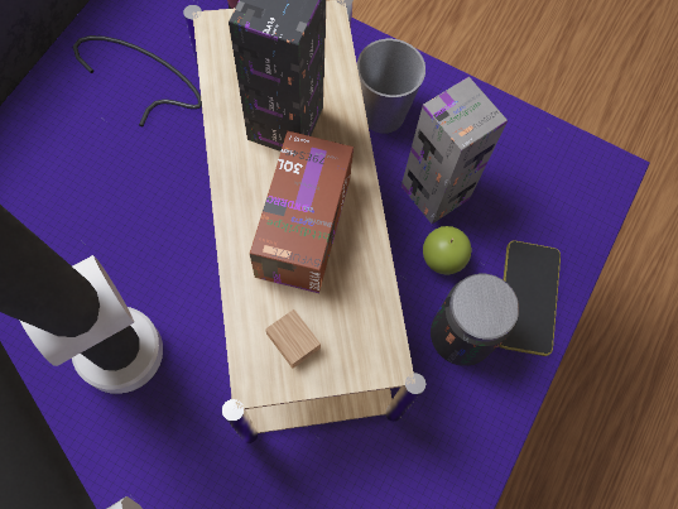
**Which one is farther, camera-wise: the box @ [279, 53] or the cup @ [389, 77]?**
cup

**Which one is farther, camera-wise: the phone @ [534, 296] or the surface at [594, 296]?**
surface at [594, 296]

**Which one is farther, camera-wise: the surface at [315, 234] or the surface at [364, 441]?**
surface at [364, 441]

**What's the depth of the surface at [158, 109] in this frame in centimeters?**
103.0

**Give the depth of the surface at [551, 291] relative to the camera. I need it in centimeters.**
94.3

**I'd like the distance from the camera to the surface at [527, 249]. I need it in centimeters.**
96.4

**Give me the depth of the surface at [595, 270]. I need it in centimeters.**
96.5

